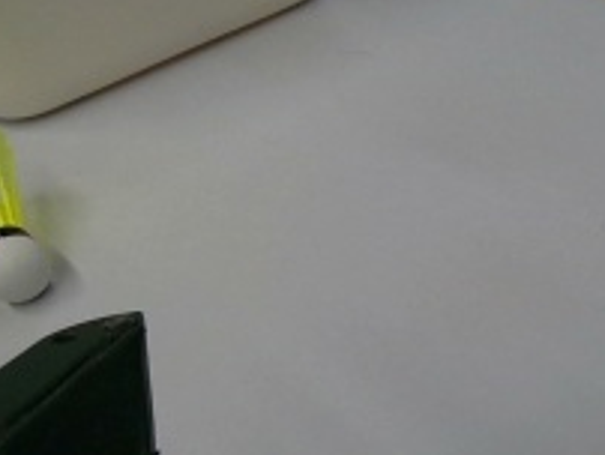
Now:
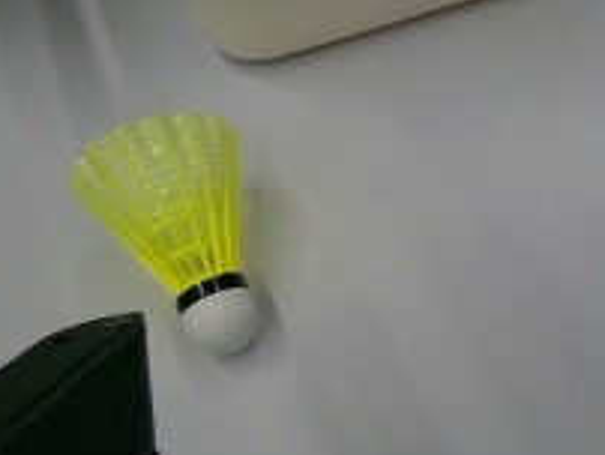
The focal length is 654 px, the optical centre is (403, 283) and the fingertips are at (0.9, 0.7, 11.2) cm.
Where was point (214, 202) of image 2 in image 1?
out of view
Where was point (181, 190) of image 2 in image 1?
out of view
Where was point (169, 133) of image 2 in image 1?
out of view
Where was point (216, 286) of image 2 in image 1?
out of view
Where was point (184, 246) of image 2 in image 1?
out of view
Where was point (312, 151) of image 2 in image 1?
[88, 160]
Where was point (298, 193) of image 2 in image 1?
[79, 189]
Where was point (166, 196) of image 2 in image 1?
out of view
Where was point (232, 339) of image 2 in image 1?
[25, 286]
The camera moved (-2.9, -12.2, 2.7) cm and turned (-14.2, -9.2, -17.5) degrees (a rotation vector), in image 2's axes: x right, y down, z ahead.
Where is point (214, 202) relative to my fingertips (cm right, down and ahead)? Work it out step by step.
Same point in image 1: out of view, so can't triangulate
Estimated depth ~ 23.1 cm
Right of the camera = (x - centre x) * depth / focal length = (214 - 403) * 23.1 / 654 = -6.7 cm
Down from the camera = (y - centre y) * depth / focal length = (202 - 283) * 23.1 / 654 = -2.9 cm
From the fingertips = (right, down, depth) - fingertips = (-6.7, -2.9, 23.1) - (0.9, 0.7, 11.2) = (-7.6, -3.6, 11.9) cm
Would closing now pinch that exact spot? no
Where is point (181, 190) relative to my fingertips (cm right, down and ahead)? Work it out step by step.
Same point in image 1: out of view, so can't triangulate
Estimated depth ~ 22.6 cm
Right of the camera = (x - centre x) * depth / focal length = (181 - 403) * 22.6 / 654 = -7.7 cm
Down from the camera = (y - centre y) * depth / focal length = (190 - 283) * 22.6 / 654 = -3.2 cm
From the fingertips = (right, down, depth) - fingertips = (-7.7, -3.2, 22.6) - (0.9, 0.7, 11.2) = (-8.6, -3.9, 11.4) cm
Would closing now pinch that exact spot? no
